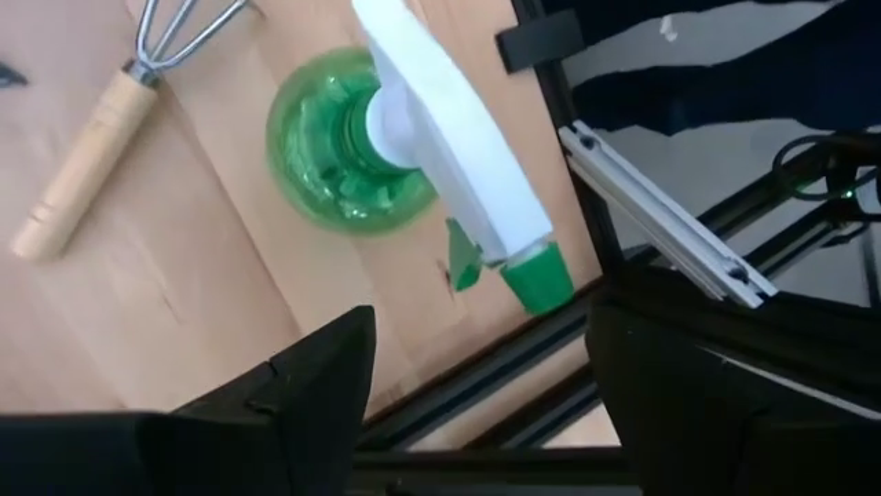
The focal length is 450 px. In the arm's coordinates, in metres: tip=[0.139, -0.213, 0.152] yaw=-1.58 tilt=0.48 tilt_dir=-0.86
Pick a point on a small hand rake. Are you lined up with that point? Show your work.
Small hand rake: at (102, 138)
Going straight down, the gripper lands at: (363, 275)
Gap right in the image ≈ -0.118 m
Gap up in the image ≈ 0.066 m
Image right, in the arm's axes = (cos(yaw), sin(yaw)) = (cos(-1.58), sin(-1.58)) = (-0.009, -1.000)
Image up, in the arm's axes = (-sin(yaw), cos(yaw)) = (1.000, -0.009)
Move = gap right × image right + gap up × image up = -0.118 × (-0.009, -1.000) + 0.066 × (1.000, -0.009) = (0.067, 0.117) m
New position = tip + move = (0.139, -0.213) + (0.067, 0.117) = (0.206, -0.096) m
Distance to move = √(0.067² + 0.117²) = 0.135 m
Lined up (within 0.02 m)? 0.135 ≥ 0.02, so no
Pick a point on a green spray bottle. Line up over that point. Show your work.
Green spray bottle: at (344, 145)
Going straight down, the gripper lands at: (363, 275)
Gap right in the image ≈ -0.022 m
Gap up in the image ≈ 0.058 m
Image right, in the arm's axes = (cos(yaw), sin(yaw)) = (cos(-1.58), sin(-1.58)) = (-0.009, -1.000)
Image up, in the arm's axes = (-sin(yaw), cos(yaw)) = (1.000, -0.009)
Move = gap right × image right + gap up × image up = -0.022 × (-0.009, -1.000) + 0.058 × (1.000, -0.009) = (0.058, 0.021) m
New position = tip + move = (0.139, -0.213) + (0.058, 0.021) = (0.197, -0.192) m
Distance to move = √(0.058² + 0.021²) = 0.062 m
Lined up before the move (within 0.02 m)? 0.062 ≥ 0.02, so no
